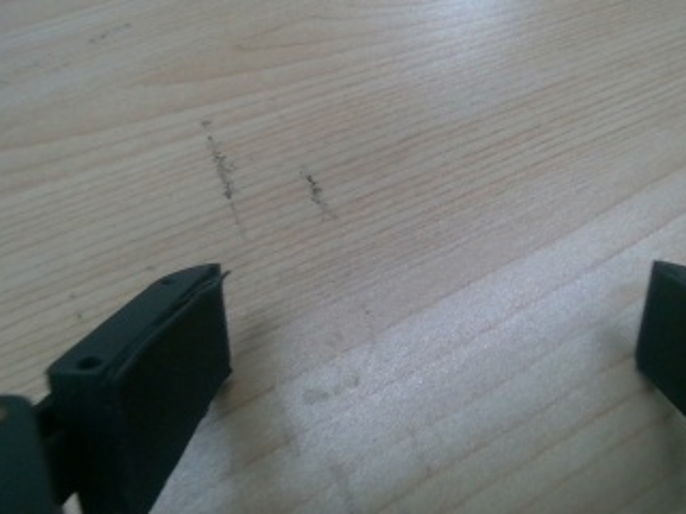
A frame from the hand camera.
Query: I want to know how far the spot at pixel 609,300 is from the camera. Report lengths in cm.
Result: 10.0 cm
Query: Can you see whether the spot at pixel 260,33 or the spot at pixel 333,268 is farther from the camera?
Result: the spot at pixel 260,33
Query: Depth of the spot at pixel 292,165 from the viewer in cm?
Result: 12.8 cm
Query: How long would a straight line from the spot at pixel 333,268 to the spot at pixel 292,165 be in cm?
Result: 3.3 cm
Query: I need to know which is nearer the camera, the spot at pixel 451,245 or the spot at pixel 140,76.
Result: the spot at pixel 451,245
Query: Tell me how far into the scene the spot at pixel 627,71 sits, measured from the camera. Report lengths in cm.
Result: 12.9 cm
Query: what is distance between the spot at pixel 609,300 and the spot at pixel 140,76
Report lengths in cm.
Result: 14.9 cm
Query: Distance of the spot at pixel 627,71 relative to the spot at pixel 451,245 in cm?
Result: 7.9 cm
